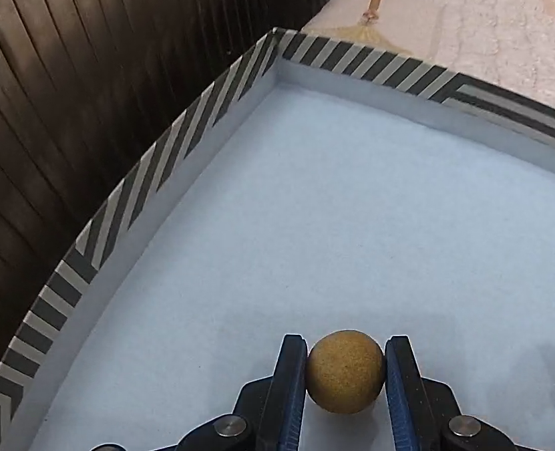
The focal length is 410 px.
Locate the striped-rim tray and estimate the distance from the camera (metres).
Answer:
(129,190), 0.153 metres

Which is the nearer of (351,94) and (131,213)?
(131,213)

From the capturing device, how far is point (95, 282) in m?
0.149

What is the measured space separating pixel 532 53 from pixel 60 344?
1.068 feet

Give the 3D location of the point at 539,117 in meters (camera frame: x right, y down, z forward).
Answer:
(0.116, -0.052, 0.155)

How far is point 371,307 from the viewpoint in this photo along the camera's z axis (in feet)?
0.481

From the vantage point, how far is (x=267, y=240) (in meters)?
0.168

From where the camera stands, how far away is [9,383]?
0.117m

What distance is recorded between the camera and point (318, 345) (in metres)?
0.113

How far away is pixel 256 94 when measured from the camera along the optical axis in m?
0.207

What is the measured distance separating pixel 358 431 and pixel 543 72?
24.9 cm

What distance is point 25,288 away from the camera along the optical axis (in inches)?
10.61

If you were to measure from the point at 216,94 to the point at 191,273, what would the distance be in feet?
0.261

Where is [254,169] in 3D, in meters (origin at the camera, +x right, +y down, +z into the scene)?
(-0.011, -0.026, 0.190)

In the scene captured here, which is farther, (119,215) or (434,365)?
(119,215)

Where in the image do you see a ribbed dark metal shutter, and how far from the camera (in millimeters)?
[15, 50], 209 millimeters

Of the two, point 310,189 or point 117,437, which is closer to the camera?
point 117,437

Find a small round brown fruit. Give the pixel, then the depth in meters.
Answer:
[346,372], 0.104 meters

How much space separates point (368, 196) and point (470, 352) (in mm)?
79

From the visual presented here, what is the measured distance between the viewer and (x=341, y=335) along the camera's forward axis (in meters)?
0.114
